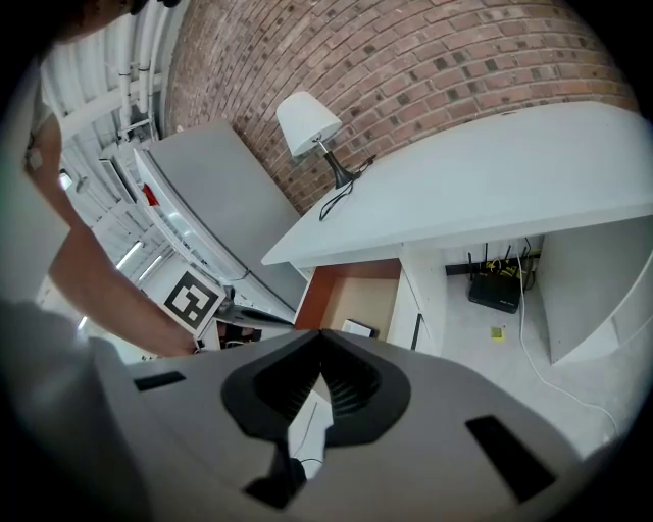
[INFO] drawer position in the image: (358, 290)
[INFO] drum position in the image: not in frame
